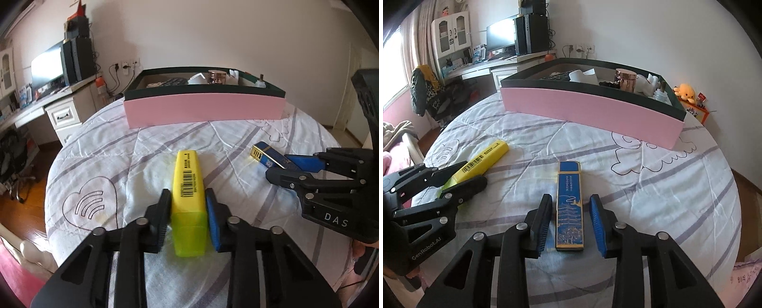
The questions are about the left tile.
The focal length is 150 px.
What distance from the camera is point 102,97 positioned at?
936 millimetres

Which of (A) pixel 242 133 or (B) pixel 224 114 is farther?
(B) pixel 224 114

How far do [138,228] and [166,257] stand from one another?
3.3 centimetres

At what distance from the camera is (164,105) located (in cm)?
19.7

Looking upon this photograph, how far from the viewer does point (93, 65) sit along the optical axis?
874 mm

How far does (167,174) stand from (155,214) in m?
0.056

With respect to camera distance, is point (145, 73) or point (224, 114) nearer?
point (224, 114)

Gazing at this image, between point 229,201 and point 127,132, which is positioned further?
point 127,132

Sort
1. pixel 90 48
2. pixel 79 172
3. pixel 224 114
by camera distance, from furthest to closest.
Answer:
pixel 90 48
pixel 224 114
pixel 79 172

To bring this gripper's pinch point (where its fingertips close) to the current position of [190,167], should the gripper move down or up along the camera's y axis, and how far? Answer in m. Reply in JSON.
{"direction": "up", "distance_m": 0.024}

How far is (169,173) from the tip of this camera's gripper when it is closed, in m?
0.025

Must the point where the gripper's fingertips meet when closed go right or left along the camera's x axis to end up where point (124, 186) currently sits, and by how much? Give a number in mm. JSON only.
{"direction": "left", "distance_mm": 57}

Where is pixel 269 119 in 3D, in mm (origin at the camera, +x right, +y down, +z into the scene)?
(158, -68, 236)

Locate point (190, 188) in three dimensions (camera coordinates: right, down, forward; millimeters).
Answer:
(4, 25, 111)

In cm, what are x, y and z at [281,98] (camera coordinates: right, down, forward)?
(17.4, -10.5, 21.0)

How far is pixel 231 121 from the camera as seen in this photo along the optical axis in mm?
222

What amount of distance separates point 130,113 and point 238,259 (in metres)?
0.209

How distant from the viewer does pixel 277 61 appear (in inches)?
43.58

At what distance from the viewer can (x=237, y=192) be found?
122mm

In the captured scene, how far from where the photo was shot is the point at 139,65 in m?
1.052

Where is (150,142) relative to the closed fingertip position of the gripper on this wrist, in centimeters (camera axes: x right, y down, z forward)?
(-4.3, -5.2, 4.7)

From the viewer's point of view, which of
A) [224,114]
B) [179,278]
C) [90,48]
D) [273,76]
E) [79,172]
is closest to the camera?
[179,278]

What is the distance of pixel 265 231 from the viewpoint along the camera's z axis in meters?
0.068

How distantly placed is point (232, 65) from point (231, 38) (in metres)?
0.282

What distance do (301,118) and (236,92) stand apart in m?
0.200

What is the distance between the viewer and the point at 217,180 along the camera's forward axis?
13.4 centimetres
